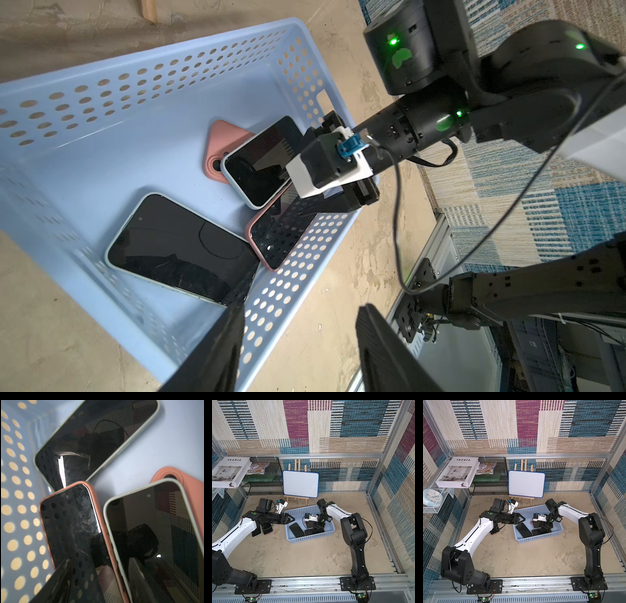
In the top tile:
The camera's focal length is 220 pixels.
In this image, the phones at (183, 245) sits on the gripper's left.
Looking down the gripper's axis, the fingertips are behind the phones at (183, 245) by 12 centimeters.
